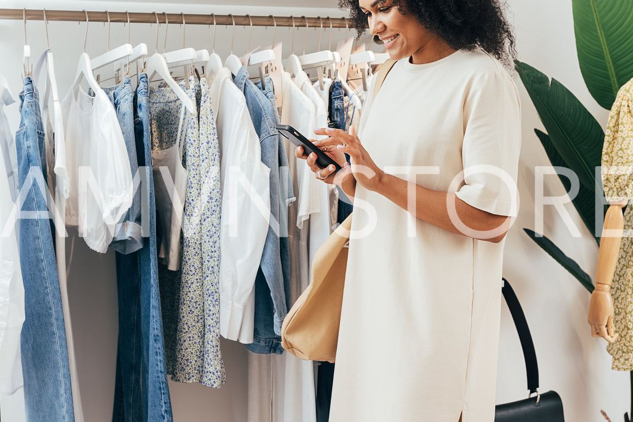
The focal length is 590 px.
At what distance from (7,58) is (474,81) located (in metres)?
1.36

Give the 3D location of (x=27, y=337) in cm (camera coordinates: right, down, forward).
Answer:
(-65, 29, 136)

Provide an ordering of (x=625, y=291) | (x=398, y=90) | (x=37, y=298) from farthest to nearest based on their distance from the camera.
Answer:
(x=625, y=291)
(x=37, y=298)
(x=398, y=90)

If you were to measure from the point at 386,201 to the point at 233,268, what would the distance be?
46 cm

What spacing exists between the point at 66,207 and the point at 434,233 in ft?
2.88

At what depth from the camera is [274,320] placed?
4.70 feet

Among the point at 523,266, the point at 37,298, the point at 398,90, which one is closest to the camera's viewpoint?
the point at 398,90

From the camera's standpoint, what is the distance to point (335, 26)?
171 centimetres

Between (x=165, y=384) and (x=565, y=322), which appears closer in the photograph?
(x=165, y=384)

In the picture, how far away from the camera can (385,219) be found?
1.12 m

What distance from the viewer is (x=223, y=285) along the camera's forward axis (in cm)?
141

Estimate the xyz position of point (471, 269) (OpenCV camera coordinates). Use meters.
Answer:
(0.28, 0.11, 1.06)

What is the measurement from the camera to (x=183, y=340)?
1.49m

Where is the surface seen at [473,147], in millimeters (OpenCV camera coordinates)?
(263, -105, 986)

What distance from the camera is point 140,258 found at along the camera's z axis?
1461mm

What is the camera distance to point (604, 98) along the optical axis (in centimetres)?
193

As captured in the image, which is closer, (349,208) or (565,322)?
(349,208)

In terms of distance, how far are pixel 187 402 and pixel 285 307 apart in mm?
689

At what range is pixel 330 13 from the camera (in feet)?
6.41

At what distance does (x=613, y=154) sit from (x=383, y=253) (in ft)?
2.90

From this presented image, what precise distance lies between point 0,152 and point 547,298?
1.87 meters

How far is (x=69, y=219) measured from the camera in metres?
1.42

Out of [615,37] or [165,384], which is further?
[615,37]
